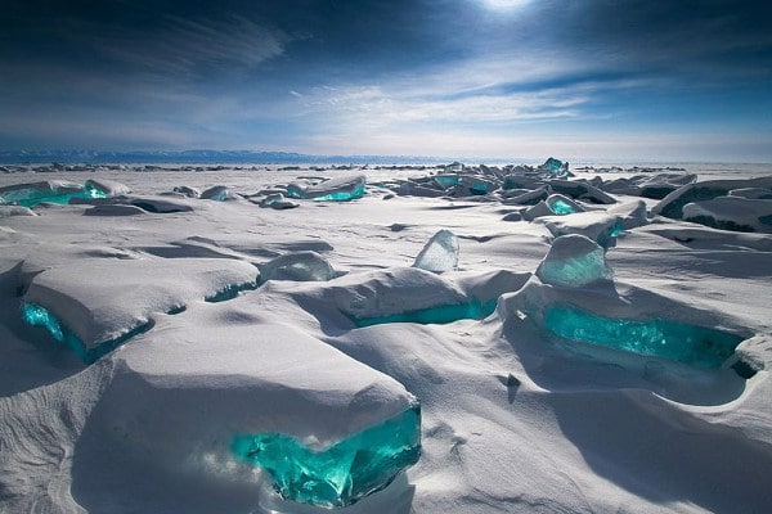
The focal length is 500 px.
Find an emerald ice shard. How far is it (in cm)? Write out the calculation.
Location: (645, 336)
Endpoints: (544, 318), (732, 351)
Size in the image = √((732 − 544)² + (351 − 318)²) = 191 px
Actual size ≈ 88.0 cm
Distance = focal length × actual size ÷ size in the image = 500 × 88.0 ÷ 191 = 230.4 cm
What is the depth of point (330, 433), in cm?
150.7
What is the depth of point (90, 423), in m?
1.664
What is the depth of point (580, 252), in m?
2.612
